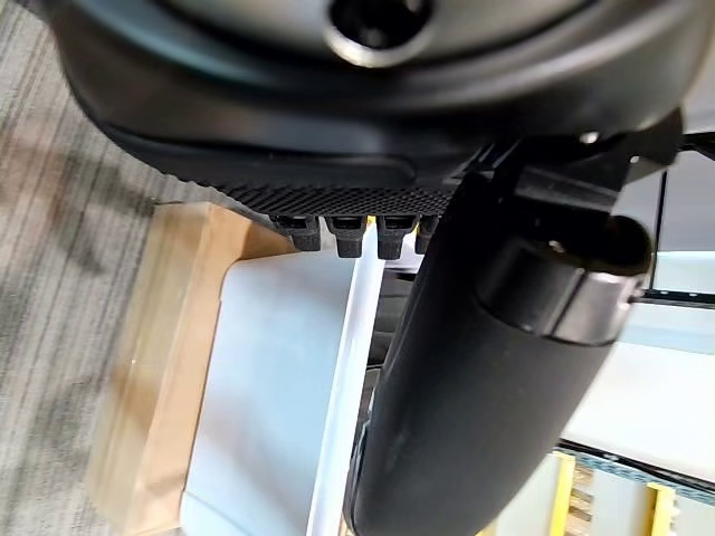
I need to know if the spot at pixel (x=447, y=390) is closer than 1 inch to the camera. True or false?
Answer: false
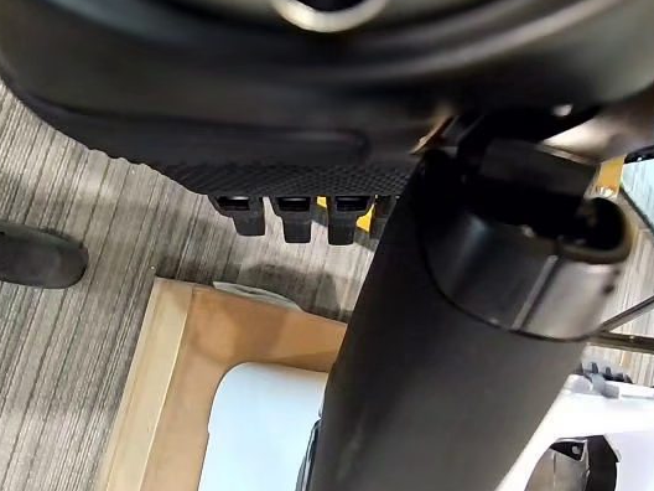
I need to know if the spot at pixel (x=112, y=367) is closer than 34 inches to the camera. True or false?
Answer: true
